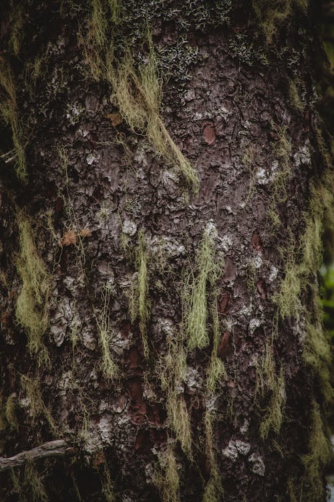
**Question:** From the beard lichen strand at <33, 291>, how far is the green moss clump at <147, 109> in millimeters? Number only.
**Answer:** 246

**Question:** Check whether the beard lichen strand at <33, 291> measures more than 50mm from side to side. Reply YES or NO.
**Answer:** NO

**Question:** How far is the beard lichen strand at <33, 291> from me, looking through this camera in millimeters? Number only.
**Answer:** 615

